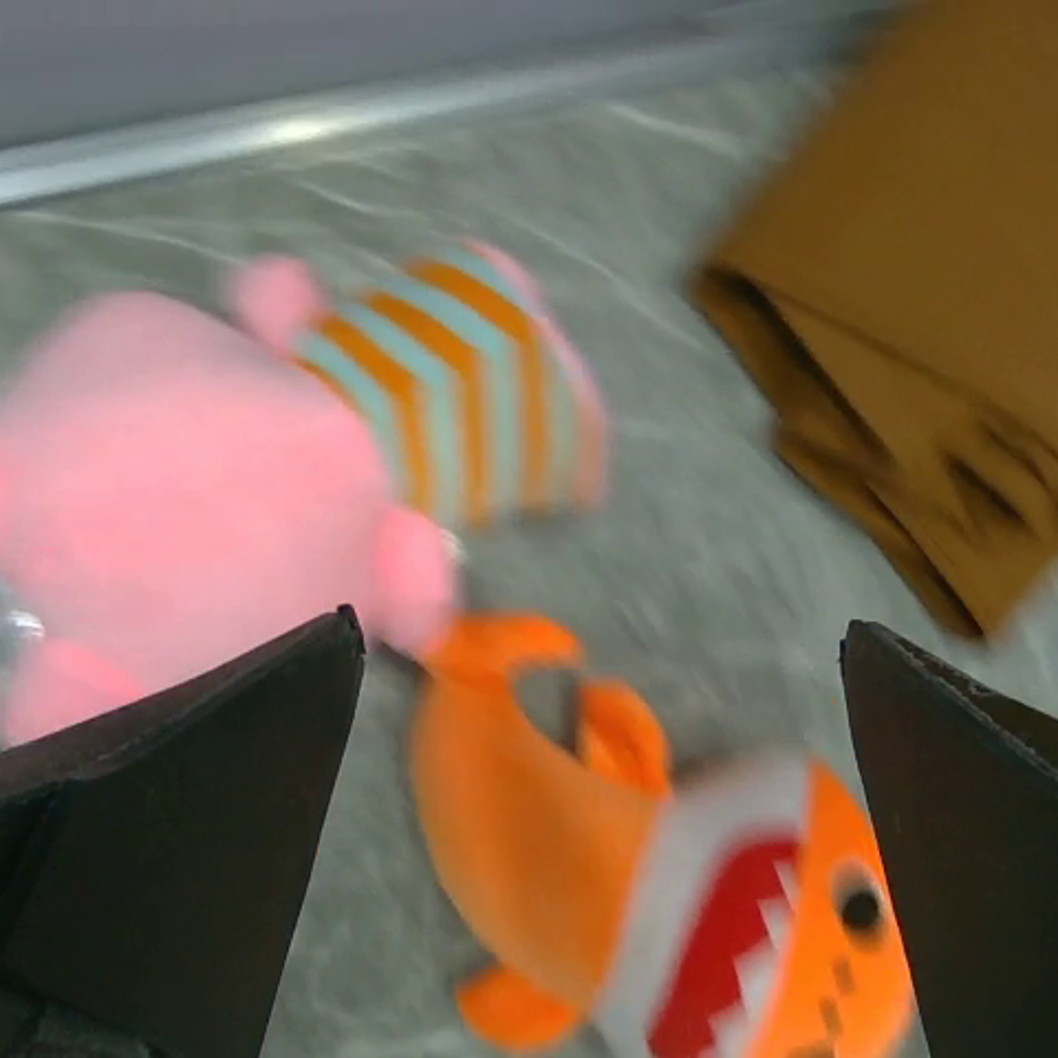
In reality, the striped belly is 6.8 cm wide.
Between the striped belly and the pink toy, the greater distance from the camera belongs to the striped belly.
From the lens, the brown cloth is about 33.0 cm away.
